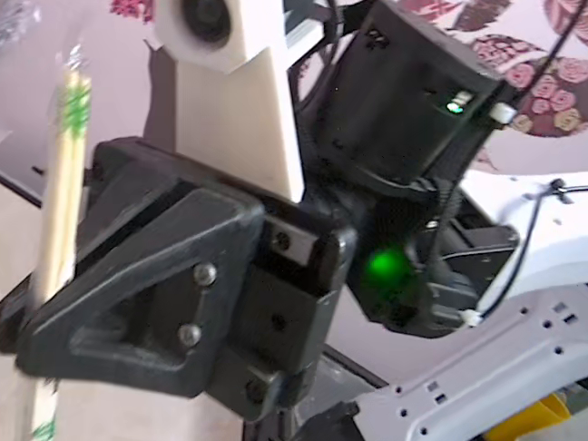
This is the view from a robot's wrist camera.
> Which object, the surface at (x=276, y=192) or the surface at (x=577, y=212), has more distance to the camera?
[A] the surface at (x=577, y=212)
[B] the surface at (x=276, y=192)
A
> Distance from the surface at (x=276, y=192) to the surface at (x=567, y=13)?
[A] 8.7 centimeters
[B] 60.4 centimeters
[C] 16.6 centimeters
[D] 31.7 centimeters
B
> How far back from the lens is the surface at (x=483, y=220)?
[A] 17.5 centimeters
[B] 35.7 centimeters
B
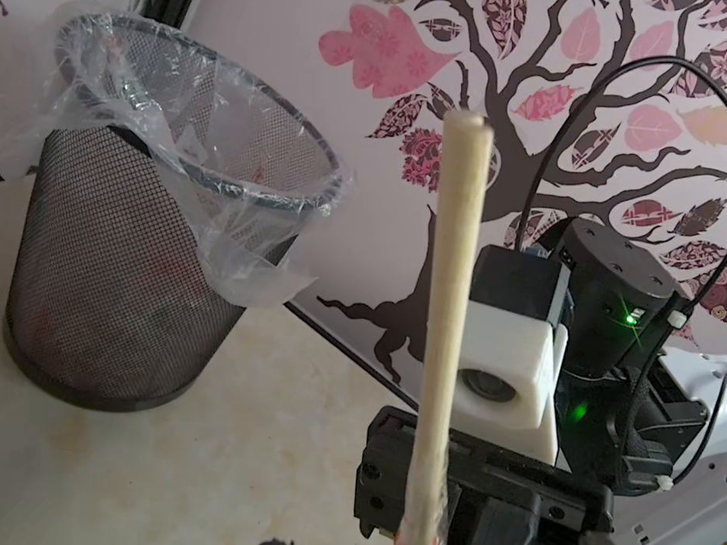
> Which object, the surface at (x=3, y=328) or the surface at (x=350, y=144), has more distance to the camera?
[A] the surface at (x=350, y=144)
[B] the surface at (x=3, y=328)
A
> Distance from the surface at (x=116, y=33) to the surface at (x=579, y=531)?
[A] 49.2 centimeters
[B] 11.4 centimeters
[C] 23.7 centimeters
A
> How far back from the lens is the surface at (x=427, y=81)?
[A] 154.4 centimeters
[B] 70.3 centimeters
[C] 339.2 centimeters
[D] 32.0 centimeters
B
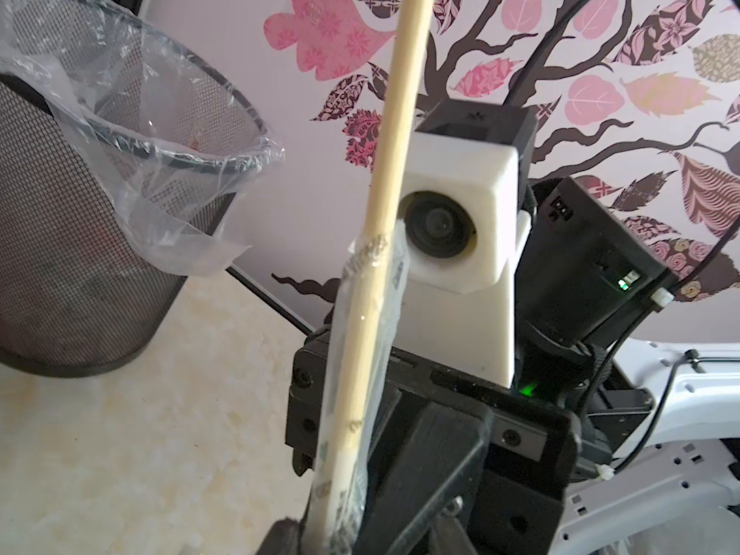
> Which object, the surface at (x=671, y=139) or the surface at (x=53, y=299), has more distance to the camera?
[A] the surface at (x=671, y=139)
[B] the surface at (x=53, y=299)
A
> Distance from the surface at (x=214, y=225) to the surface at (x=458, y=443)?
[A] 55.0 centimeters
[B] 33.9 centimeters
B
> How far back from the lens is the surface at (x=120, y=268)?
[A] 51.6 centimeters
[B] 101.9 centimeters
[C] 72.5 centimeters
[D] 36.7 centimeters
D
